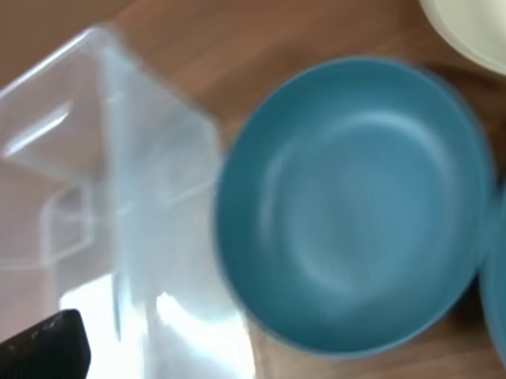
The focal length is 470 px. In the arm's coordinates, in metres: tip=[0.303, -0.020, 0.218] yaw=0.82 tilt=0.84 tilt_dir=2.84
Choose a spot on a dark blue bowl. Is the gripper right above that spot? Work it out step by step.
Dark blue bowl: at (358, 185)
Going straight down, the gripper lands at: (481, 319)
Offset right in the picture ≈ -0.082 m
Offset up in the picture ≈ 0.096 m
Picture right, in the arm's axes = (cos(yaw), sin(yaw)) = (cos(0.82), sin(0.82)) = (0.682, 0.731)
Picture up, in the arm's axes = (-sin(yaw), cos(yaw)) = (-0.731, 0.682)
Move = offset right · picture right + offset up · picture up = -0.082 · (0.682, 0.731) + 0.096 · (-0.731, 0.682) = (-0.126, 0.006) m
New position = tip + move = (0.303, -0.020) + (-0.126, 0.006) = (0.177, -0.014) m
Length of the move = √((-0.126)² + 0.006²) = 0.126 m
Lined up (within 0.02 m)? 0.126 ≥ 0.02, so no
